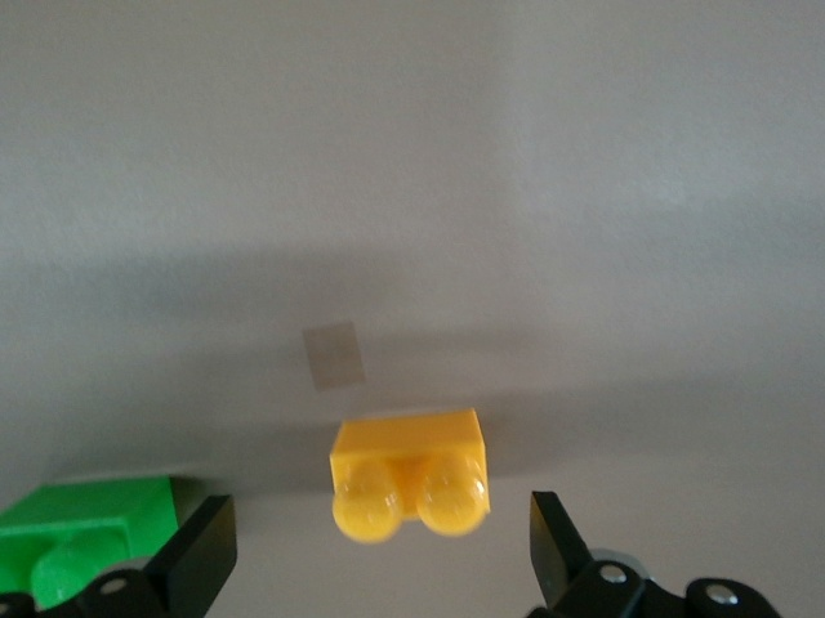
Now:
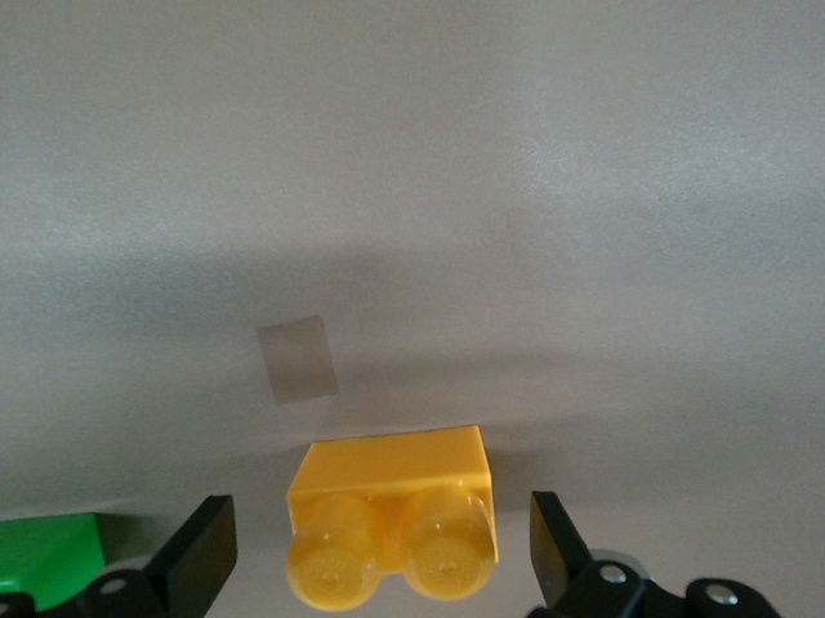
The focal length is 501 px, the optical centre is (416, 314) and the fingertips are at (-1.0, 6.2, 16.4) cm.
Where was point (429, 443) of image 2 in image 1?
[436, 421]
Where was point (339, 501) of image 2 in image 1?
[369, 462]
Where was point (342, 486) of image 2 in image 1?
[370, 452]
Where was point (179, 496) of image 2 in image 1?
[237, 462]
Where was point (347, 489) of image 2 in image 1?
[374, 455]
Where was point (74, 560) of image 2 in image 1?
[154, 513]
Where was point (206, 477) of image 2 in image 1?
[260, 446]
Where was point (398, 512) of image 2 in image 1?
[413, 471]
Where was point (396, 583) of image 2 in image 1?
[415, 523]
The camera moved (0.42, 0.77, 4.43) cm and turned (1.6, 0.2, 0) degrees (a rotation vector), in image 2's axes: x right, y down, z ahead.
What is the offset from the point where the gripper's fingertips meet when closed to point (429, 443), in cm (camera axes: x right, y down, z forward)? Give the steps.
Same point in image 1: (436, 421)
Lens distortion: small
Corrected for the turn = (436, 421) rotated by (-1.6, -0.2, 0) degrees = (434, 436)
Shift in y = 436 - 443 = -7 px, too small to triangulate
Estimated depth: about 17.7 cm
Right of the camera = (x - centre x) * depth / focal length = (429 - 416) * 17.7 / 501 = 0.5 cm
Down from the camera = (y - centre y) * depth / focal length = (443 - 314) * 17.7 / 501 = 4.6 cm
Offset = (right, down, depth) - fingertips = (0.5, 4.6, 17.7) - (-1.0, 6.2, 16.4) = (1.5, -1.6, 1.3) cm
Would closing now pinch that exact spot? maybe
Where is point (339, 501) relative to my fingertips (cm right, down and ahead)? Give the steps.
Same point in image 1: (369, 462)
Lens distortion: small
Corrected for the turn = (369, 462) rotated by (-1.6, -0.2, 0) degrees = (367, 477)
Shift in x = 367 - 339 = 28 px
Pixels from centre = 367 - 416 = -49 px
Depth = (focal length * move right - pixels from centre * move ahead) / shift = (501 * 0.42 - (-49) * 4.43) / 28 = (210.42 - (-217.07)) / 28 = 427.49 / 28 = 15.3 cm
Right of the camera = (x - centre x) * depth / focal length = (339 - 416) * 15.3 / 501 = -2.4 cm
Down from the camera = (y - centre y) * depth / focal length = (501 - 314) * 15.3 / 501 = 5.7 cm
Offset = (right, down, depth) - fingertips = (-2.4, 5.7, 15.3) - (-1.0, 6.2, 16.4) = (-1.4, -0.5, -1.1) cm
Would closing now pinch that exact spot? yes
